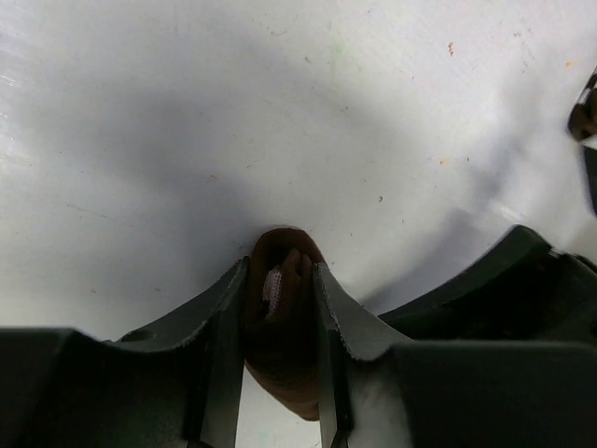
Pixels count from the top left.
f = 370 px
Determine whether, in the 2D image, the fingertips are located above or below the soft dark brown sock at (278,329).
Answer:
above
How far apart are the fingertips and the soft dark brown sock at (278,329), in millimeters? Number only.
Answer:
25
